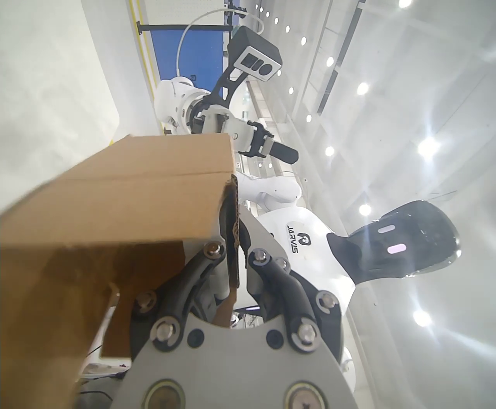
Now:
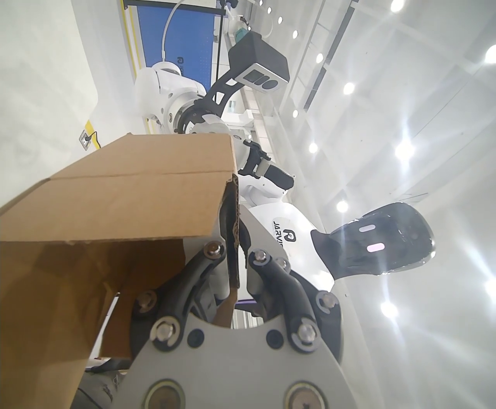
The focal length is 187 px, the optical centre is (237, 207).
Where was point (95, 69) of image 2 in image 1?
[116, 93]
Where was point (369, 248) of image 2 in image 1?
[389, 249]
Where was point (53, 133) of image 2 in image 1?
[81, 153]
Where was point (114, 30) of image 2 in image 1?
[131, 54]
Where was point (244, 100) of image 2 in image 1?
[256, 109]
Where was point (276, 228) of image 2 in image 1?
[290, 232]
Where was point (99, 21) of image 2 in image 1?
[117, 48]
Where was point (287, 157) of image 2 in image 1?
[303, 162]
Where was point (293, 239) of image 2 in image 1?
[308, 243]
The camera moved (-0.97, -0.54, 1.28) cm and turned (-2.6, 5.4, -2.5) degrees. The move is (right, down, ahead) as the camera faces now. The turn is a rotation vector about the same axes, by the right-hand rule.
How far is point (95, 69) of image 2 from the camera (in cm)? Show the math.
Match in image 1: (116, 93)
Lens distortion: too large to triangulate
Estimated depth ≈ 151.2 cm
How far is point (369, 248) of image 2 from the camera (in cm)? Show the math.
Match in image 1: (389, 249)
Lens distortion: too large to triangulate
Estimated depth ≈ 44.6 cm
